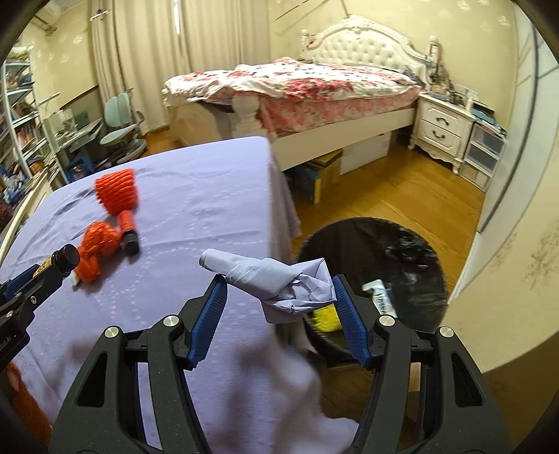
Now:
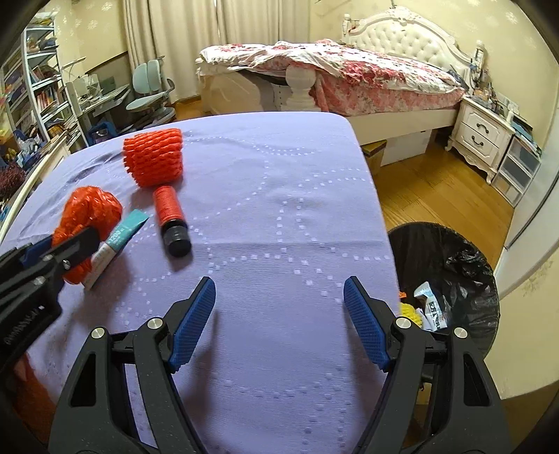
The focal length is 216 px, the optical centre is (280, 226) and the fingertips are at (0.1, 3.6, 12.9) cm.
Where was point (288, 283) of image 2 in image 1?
[189, 265]
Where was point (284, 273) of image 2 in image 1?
[189, 258]
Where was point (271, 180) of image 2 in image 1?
[193, 198]
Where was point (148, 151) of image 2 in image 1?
[111, 187]
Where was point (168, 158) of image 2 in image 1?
[126, 191]
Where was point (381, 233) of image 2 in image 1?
[261, 224]
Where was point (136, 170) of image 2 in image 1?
[105, 202]
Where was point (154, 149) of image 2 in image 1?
[116, 185]
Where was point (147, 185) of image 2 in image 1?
[114, 212]
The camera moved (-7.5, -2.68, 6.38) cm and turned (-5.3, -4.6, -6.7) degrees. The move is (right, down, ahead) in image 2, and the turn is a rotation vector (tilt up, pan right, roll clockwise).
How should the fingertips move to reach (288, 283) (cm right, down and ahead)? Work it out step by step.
In image 1: (189, 265)
Lens distortion: too large to triangulate
Depth by eye ≈ 13.0 cm
Right of the camera ≈ 0.5 cm
Down from the camera ≈ 3.6 cm
Offset = (right, down, depth) − fingertips = (0.5, 3.6, 13.0) − (0.1, 3.6, 12.9) = (0.4, 0.0, 0.1) cm
Would closing now pinch that exact spot? yes
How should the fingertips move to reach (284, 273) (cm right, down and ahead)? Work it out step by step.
In image 1: (189, 258)
Lens distortion: too large to triangulate
Depth by eye ≈ 13.5 cm
Right of the camera = (x − centre x) × depth ÷ focal length = (284 − 280) × 13.5 ÷ 216 = 0.2 cm
Down from the camera = (y − centre y) × depth ÷ focal length = (273 − 226) × 13.5 ÷ 216 = 2.9 cm
Offset = (right, down, depth) − fingertips = (0.2, 2.9, 13.5) − (0.1, 3.6, 12.9) = (0.1, -0.7, 0.6) cm
Would closing now pinch that exact spot? maybe
